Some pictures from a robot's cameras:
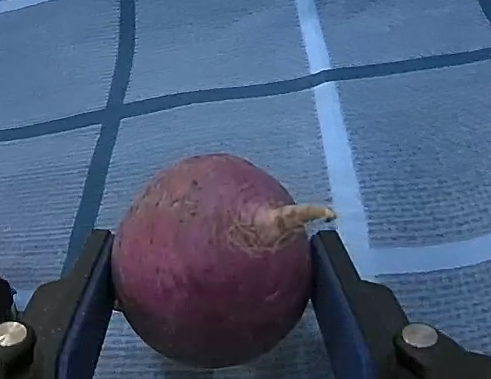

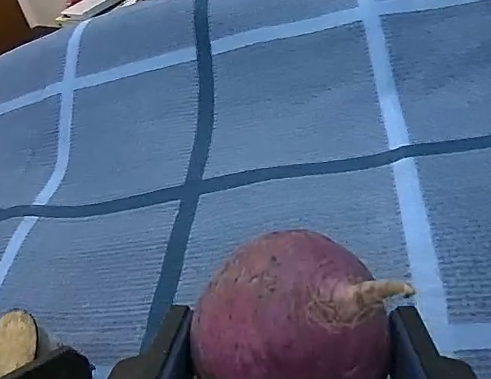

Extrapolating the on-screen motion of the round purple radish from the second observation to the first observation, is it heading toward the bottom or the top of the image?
The top
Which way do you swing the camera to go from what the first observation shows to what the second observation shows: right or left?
Left
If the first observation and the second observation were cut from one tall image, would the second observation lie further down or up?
Up
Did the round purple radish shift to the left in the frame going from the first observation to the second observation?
No
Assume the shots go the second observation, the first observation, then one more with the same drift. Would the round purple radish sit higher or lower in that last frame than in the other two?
Higher
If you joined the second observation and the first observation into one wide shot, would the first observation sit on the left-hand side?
No
